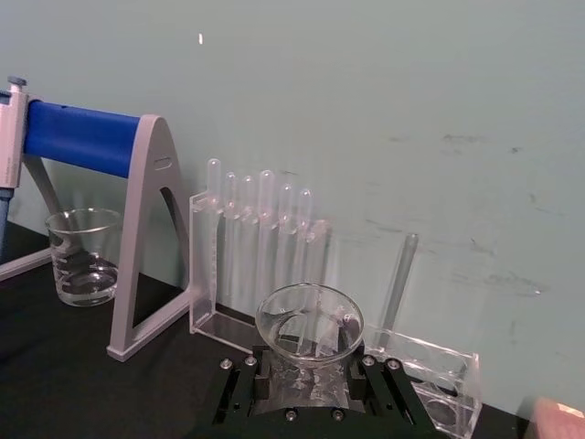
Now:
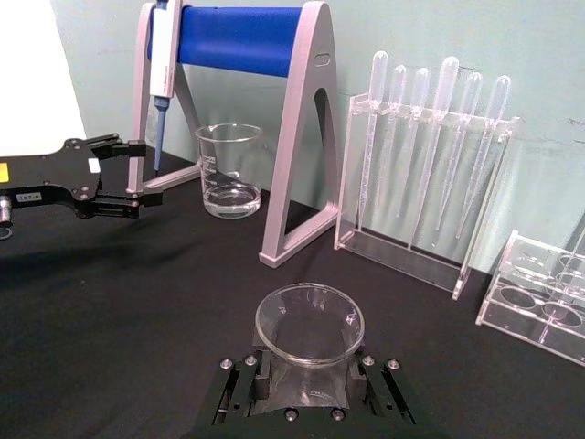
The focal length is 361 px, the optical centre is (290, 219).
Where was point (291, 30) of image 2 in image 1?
[130, 136]
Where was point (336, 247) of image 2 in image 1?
[192, 332]
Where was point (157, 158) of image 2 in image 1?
[1, 246]
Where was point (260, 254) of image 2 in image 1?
[108, 348]
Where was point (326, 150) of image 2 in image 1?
[180, 238]
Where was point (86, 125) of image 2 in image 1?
out of view
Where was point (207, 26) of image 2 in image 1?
[54, 123]
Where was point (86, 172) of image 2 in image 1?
out of view
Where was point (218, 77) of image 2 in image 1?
hidden
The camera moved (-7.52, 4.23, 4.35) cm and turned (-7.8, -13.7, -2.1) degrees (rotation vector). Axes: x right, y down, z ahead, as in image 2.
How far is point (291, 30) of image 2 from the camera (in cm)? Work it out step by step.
Match in image 1: (130, 136)
Lens distortion: small
Without the rotation = (130, 136) rotated by (7.8, 13.7, 2.1) degrees = (225, 86)
Parallax in x = 225 - 291 = -66 px
Pixels from centre = 225 - 290 = -65 px
Depth = (focal length * move right - pixels from centre * move ahead) / parallax = (361 * (-7.52) - (-65) * 4.35) / (-66) = (-2714.72 - (-282.75)) / (-66) = -2431.97 / (-66) = 36.8 cm
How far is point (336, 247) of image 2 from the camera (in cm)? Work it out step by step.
Match in image 1: (192, 332)
Lens distortion: small
Without the rotation = (192, 332) rotated by (7.8, 13.7, 2.1) degrees = (279, 275)
Parallax in x = 279 - 336 = -57 px
Pixels from centre = 279 - 290 = -11 px
Depth = (focal length * move right - pixels from centre * move ahead) / parallax = (361 * (-7.52) - (-11) * 4.35) / (-57) = (-2714.72 - (-47.85)) / (-57) = -2666.87 / (-57) = 46.8 cm
